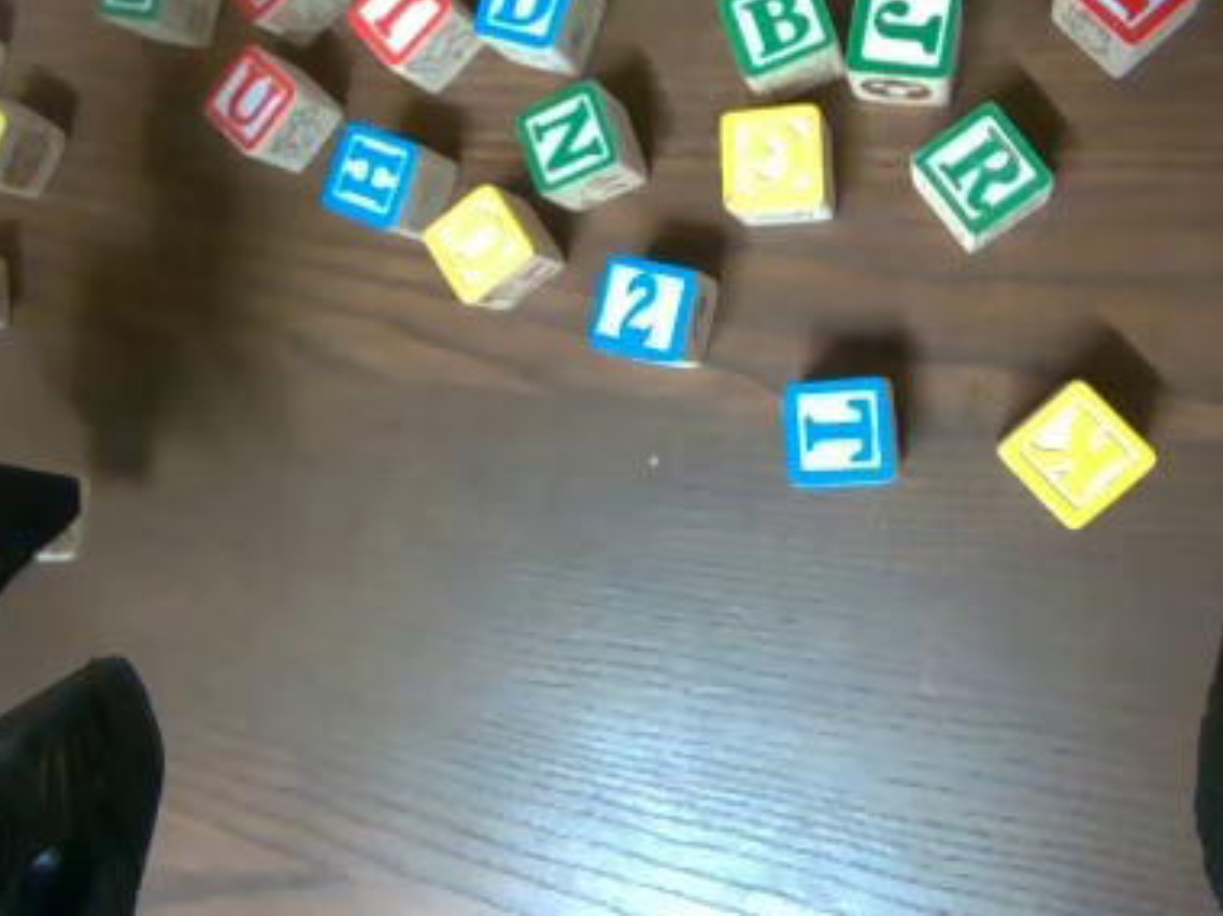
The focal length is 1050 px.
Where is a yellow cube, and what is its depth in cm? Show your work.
Position in the image: (1079, 453)
Edge pixels: (1036, 413), (1118, 495)
Span in pixels = √((1118 − 1036)² + (495 − 413)²) = 116 px
Physical span ≈ 3.0 cm
Depth = focal length × physical span ÷ span in pixels = 1050 × 3.0 ÷ 116 = 27.2 cm
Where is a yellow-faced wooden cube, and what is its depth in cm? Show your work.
Position in the image: (776, 140)
Edge pixels: (770, 107), (782, 222)
Span in pixels = √((782 − 770)² + (222 − 107)²) = 116 px
Physical span ≈ 3.5 cm
Depth = focal length × physical span ÷ span in pixels = 1050 × 3.5 ÷ 116 = 31.7 cm
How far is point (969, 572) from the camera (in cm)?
31.9
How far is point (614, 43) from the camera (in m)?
0.36
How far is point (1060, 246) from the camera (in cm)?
31.8
